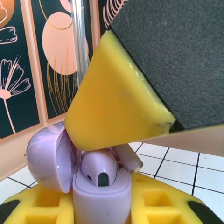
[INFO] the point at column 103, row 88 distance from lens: 5.7 centimeters
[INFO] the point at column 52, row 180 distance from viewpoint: 6.2 centimeters
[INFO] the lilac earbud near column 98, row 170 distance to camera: 6.3 centimeters
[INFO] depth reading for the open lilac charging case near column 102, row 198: 5.6 centimeters
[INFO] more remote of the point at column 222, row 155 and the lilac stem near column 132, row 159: the point at column 222, row 155
